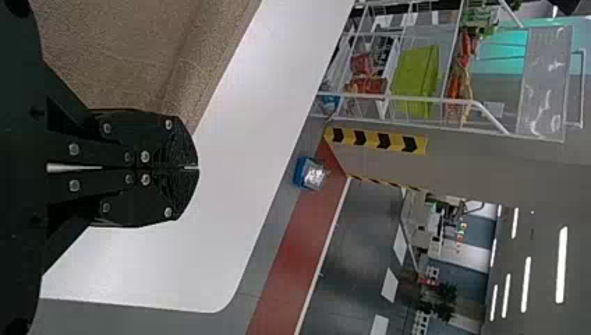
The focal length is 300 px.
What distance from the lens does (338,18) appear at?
2.082 feet

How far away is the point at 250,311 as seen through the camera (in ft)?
6.566

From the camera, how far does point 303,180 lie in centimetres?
218.8

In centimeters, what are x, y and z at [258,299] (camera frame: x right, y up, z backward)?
(-29.3, -93.8, -212.7)

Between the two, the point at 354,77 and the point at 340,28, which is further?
the point at 354,77

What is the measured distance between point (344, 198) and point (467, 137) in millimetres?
1584

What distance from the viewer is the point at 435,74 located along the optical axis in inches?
67.06

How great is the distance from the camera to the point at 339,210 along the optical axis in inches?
128.23

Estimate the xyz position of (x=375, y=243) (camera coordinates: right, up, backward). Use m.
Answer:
(1.231, -1.259, -4.925)

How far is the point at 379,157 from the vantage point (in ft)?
8.189

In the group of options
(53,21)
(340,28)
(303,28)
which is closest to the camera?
(53,21)

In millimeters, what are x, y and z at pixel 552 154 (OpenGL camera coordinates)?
(1497, 71, -1776)

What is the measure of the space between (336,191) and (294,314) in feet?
3.983

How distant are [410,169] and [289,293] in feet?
4.750

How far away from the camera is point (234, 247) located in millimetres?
461

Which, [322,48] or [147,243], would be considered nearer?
[147,243]

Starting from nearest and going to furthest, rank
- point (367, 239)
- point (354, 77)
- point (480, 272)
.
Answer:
1. point (354, 77)
2. point (367, 239)
3. point (480, 272)

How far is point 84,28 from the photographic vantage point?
0.249 metres

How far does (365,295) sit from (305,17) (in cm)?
510.6

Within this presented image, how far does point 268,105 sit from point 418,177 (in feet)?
7.636

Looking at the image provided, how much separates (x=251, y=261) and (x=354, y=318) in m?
3.330

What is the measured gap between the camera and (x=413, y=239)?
805.8cm

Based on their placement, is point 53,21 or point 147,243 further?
point 147,243
